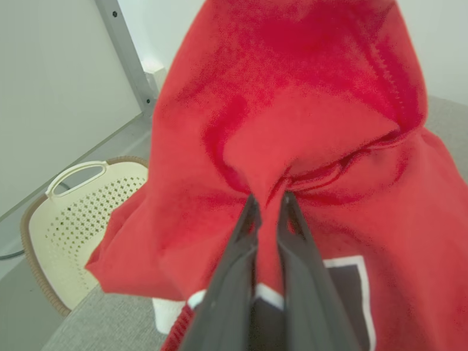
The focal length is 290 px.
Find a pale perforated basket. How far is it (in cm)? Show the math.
Location: (65, 219)
Edges: (41, 288), (102, 161)
Apparent size = √((102 − 41)² + (288 − 161)²) = 141 px
Actual size ≈ 24.8 cm
Depth = focal length × actual size / apparent size = 290 × 24.8 / 141 = 51.0 cm
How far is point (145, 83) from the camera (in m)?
0.733
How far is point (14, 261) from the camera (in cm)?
62.6
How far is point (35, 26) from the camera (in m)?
0.513
